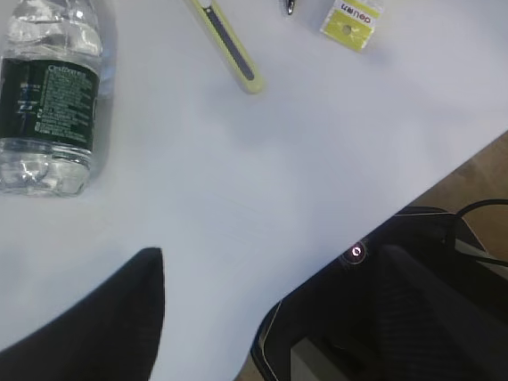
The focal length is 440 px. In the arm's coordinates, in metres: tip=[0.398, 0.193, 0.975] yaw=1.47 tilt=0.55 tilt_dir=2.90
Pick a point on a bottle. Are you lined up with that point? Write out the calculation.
Bottle: at (53, 54)
Where the gripper would land: (243, 253)
Gap right in the picture ≈ -0.124 m
Gap up in the picture ≈ 0.125 m
Picture right, in the arm's axes = (cos(yaw), sin(yaw)) = (cos(1.47), sin(1.47)) = (0.101, 0.995)
Picture up, in the arm's axes = (-sin(yaw), cos(yaw)) = (-0.995, 0.101)
Move = gap right * picture right + gap up * picture up = -0.124 * (0.101, 0.995) + 0.125 * (-0.995, 0.101) = (-0.137, -0.111) m
New position = tip + move = (0.398, 0.193) + (-0.137, -0.111) = (0.261, 0.082) m
Length of the move = sqrt((-0.137)^2 + (-0.111)^2) = 0.176 m
Lined up (within 0.02 m)? 0.176 >= 0.02, so no
